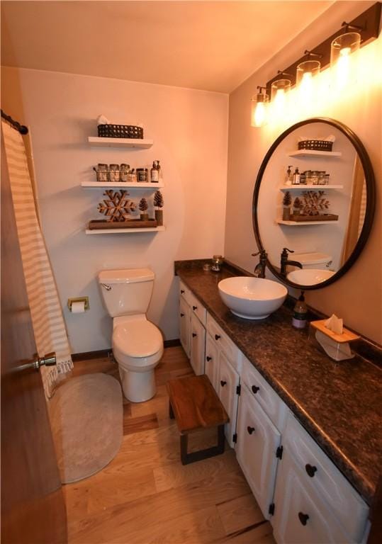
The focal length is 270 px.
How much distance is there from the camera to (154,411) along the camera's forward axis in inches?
77.9

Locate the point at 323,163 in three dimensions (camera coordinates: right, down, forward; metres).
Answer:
(0.68, -0.56, 1.42)

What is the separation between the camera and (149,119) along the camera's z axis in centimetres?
222

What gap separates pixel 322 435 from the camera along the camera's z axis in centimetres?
83

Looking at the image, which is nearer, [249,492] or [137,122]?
[249,492]

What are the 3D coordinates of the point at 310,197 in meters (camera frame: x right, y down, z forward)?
(0.66, -0.41, 1.52)

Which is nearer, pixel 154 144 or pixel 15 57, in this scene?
pixel 15 57

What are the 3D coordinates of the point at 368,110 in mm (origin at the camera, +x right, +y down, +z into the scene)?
(745, -678, 1152)

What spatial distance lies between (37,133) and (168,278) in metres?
1.53

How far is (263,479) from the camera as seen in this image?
122 centimetres

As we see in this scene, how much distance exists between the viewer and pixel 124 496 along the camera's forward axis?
144 cm

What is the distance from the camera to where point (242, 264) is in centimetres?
232

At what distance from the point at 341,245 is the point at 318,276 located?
0.23 meters

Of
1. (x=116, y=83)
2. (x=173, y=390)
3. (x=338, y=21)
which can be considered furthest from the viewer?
(x=116, y=83)

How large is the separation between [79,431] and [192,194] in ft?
6.62

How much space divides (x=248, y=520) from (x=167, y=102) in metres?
2.78

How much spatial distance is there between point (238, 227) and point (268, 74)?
108 cm

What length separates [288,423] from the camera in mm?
1031

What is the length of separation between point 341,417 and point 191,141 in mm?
2226

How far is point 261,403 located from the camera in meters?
1.22

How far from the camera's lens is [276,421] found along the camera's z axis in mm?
1104

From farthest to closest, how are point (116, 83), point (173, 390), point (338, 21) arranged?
point (116, 83), point (173, 390), point (338, 21)
